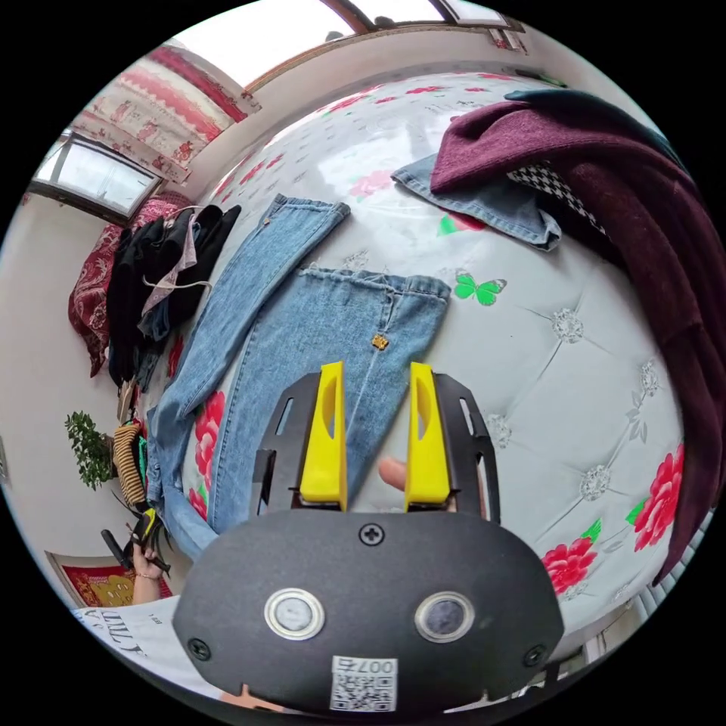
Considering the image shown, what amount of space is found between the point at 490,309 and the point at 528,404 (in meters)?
0.099

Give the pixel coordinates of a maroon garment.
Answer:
(605, 174)

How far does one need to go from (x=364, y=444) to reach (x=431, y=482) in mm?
158

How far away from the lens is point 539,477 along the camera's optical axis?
0.143 meters

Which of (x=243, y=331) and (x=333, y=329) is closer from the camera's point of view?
(x=333, y=329)

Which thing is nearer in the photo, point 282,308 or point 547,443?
point 547,443

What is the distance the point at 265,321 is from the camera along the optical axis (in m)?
0.325

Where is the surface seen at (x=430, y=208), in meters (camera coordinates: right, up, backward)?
(0.090, 0.222, -0.236)

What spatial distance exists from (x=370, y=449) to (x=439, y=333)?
137mm

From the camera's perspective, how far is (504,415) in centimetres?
16.9

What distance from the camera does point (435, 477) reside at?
63 mm

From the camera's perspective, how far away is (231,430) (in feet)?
1.018

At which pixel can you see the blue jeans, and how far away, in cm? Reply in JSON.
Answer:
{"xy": [303, 340], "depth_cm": 27.8}

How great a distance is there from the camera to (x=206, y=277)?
49.2 cm

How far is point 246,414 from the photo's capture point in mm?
302

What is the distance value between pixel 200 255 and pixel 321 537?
0.727 metres

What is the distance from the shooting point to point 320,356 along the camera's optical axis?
261 millimetres

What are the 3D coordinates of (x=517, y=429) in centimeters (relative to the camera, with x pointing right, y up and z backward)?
(14.0, -5.5, -16.2)

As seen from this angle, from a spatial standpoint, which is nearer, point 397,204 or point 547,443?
point 547,443

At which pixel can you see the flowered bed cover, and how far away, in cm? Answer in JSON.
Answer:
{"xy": [544, 363], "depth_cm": 16.0}
